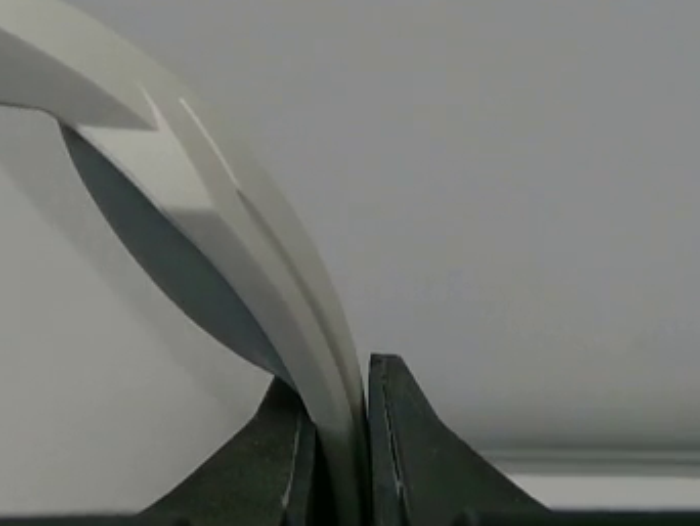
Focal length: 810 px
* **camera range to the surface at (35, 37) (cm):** 9
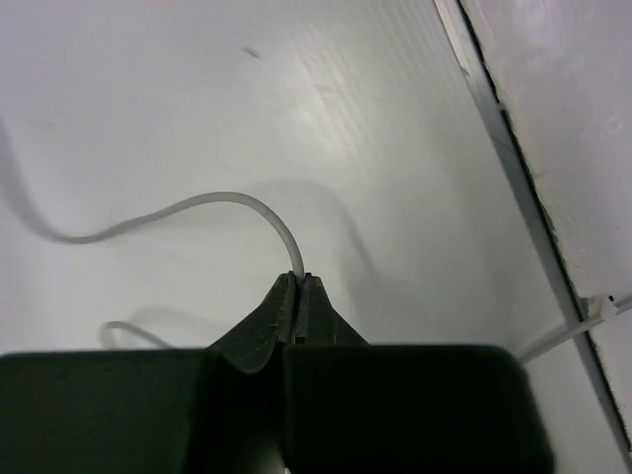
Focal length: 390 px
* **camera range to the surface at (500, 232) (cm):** 19
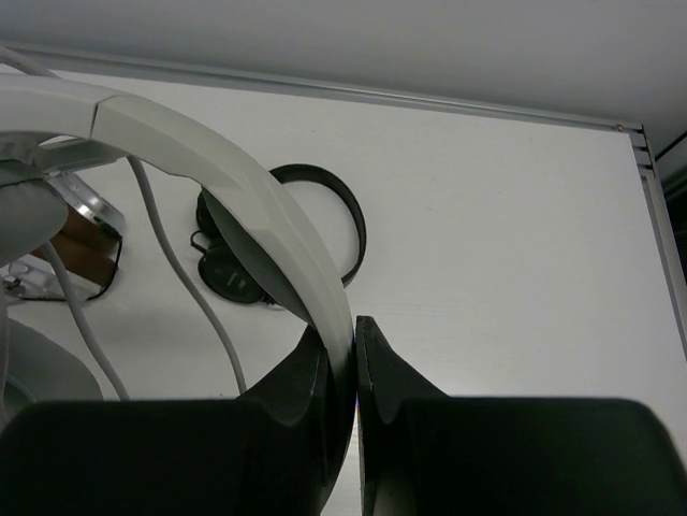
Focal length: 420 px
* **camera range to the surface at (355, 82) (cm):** 56
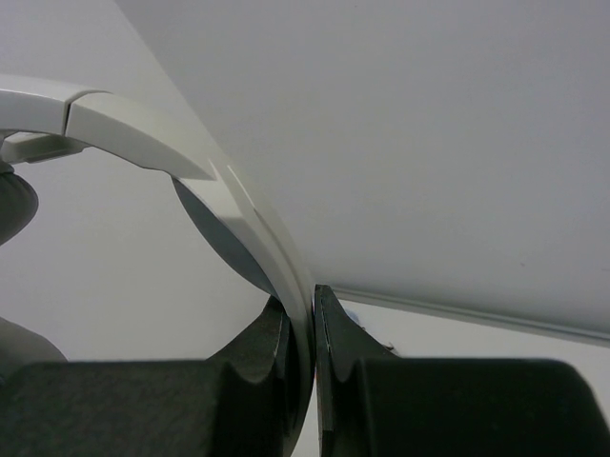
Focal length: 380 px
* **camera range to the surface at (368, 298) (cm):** 115
